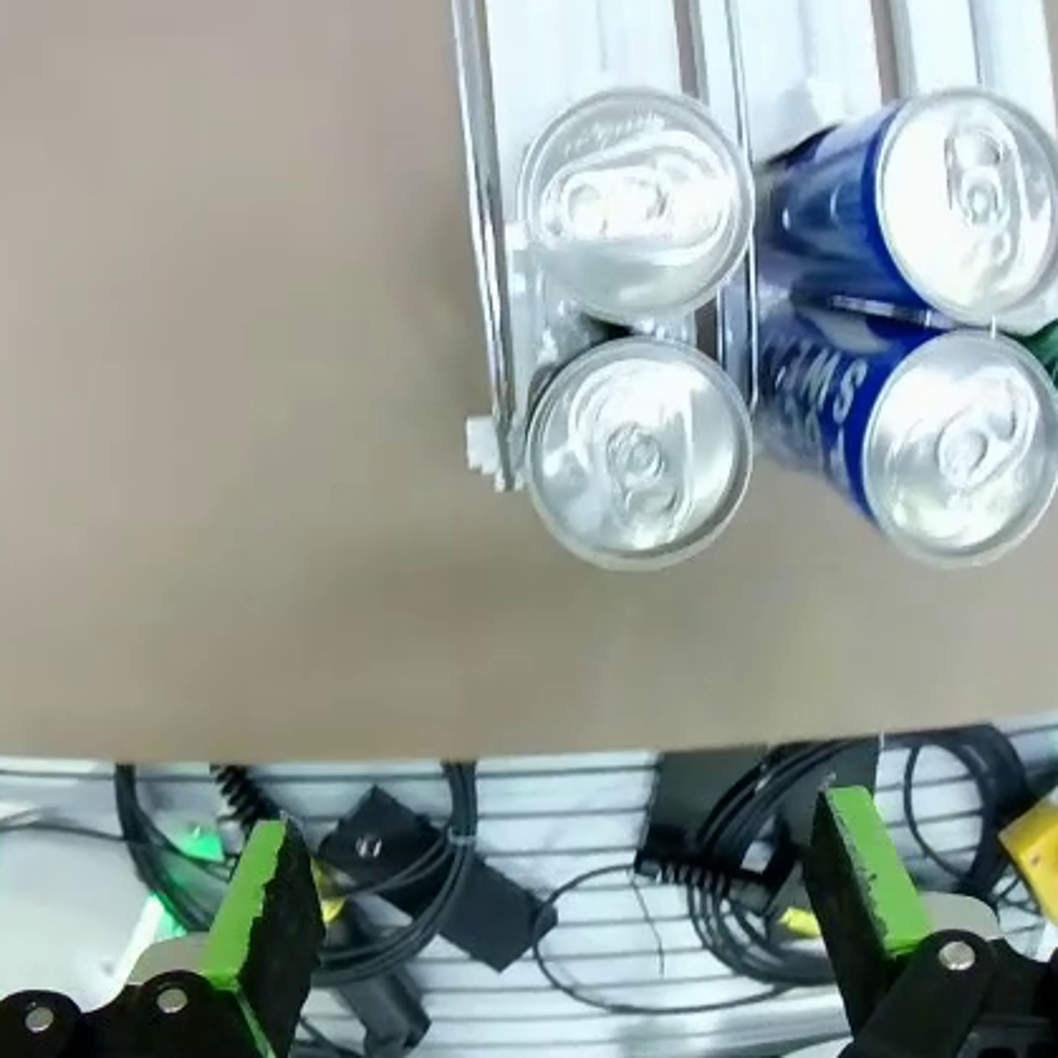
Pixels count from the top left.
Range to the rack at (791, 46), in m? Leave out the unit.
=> 0.271
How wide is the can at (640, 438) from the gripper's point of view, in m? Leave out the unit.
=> 0.052
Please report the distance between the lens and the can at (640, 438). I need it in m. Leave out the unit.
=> 0.204
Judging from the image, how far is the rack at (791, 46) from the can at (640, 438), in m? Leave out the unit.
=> 0.182
